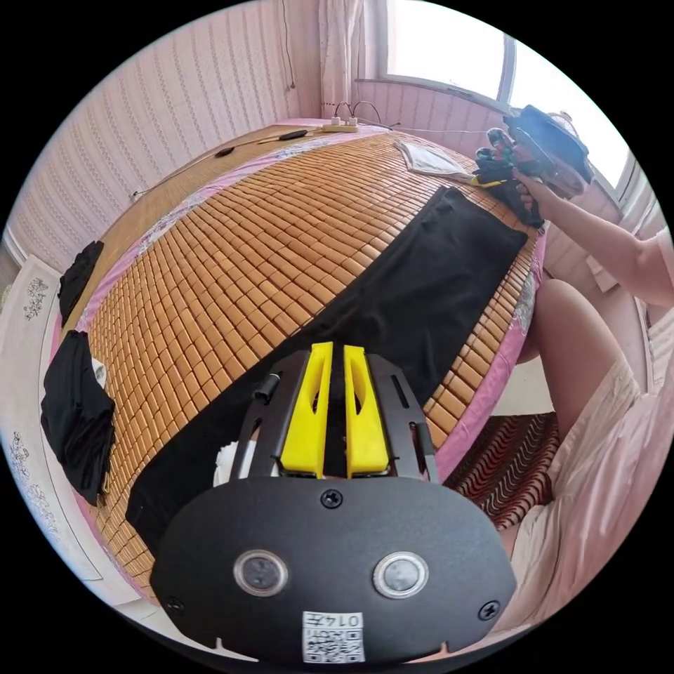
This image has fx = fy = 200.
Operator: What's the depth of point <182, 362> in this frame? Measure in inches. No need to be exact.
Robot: Around 11 in.
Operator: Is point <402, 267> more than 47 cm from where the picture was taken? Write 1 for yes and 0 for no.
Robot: 0
